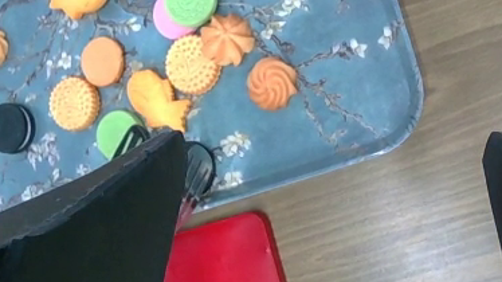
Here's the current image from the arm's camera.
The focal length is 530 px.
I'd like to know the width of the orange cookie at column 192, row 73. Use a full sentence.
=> The span of the orange cookie at column 192, row 73 from edge to edge is 35 mm.
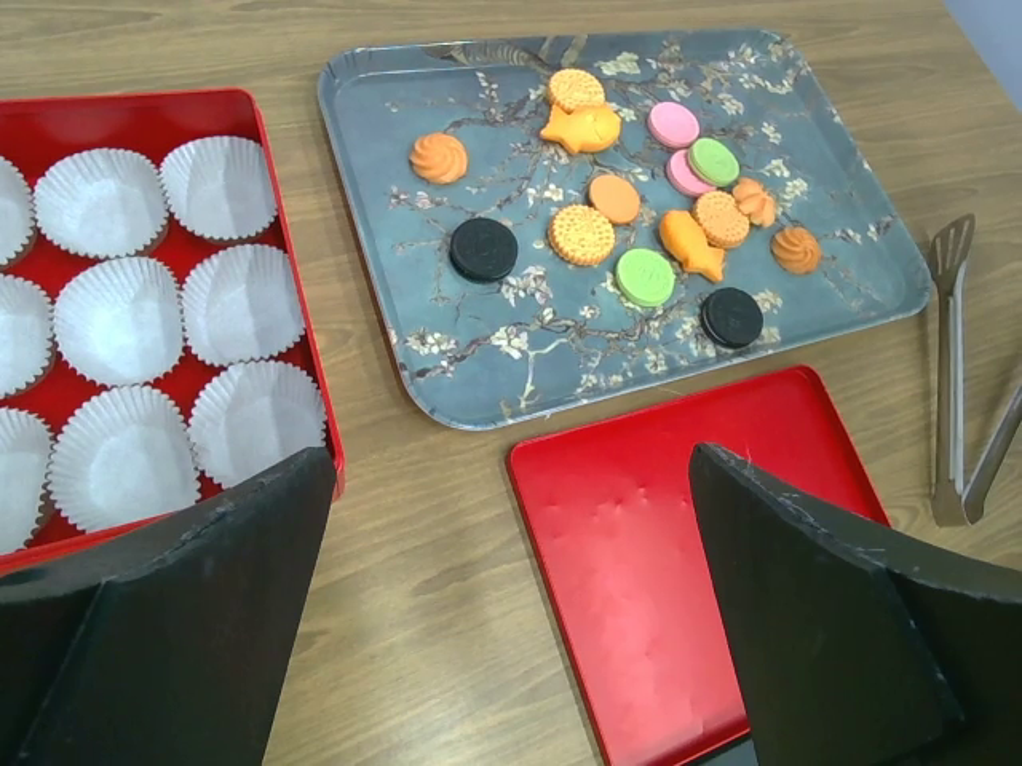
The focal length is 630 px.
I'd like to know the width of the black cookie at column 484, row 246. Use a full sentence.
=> The span of the black cookie at column 484, row 246 from edge to edge is 45 mm.
